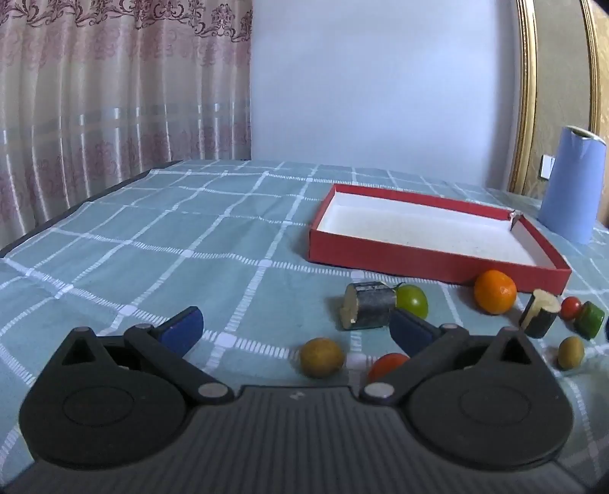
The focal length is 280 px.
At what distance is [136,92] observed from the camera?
0.79 metres

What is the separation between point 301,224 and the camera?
0.36 m

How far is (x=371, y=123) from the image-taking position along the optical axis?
3.582 ft

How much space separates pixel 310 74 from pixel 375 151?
1.481 ft

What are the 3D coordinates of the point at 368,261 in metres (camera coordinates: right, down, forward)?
(0.068, 0.020, 0.263)

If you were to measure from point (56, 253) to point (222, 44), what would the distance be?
3.914 feet

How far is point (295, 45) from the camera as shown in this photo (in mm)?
1066

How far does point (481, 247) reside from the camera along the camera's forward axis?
321 mm

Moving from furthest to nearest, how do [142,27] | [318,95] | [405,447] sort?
1. [318,95]
2. [142,27]
3. [405,447]

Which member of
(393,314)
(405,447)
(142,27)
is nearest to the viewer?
(405,447)

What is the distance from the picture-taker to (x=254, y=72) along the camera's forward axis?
1198 millimetres

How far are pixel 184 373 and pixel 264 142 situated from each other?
1.37 m

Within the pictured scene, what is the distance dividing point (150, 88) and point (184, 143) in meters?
0.26

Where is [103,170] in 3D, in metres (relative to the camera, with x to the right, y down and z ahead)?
(-0.644, -0.233, 0.767)

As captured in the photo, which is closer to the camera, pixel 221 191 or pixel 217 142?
pixel 221 191

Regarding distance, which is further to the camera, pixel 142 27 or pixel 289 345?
pixel 142 27

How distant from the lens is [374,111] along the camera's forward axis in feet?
3.50

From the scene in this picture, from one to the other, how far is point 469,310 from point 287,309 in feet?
0.54

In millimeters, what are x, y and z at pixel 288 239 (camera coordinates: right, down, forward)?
(-10, -1, 325)

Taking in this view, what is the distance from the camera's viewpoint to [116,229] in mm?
331

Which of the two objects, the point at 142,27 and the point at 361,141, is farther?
the point at 361,141

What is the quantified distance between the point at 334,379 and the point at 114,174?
0.95 m

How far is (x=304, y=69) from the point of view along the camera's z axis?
3.620 ft
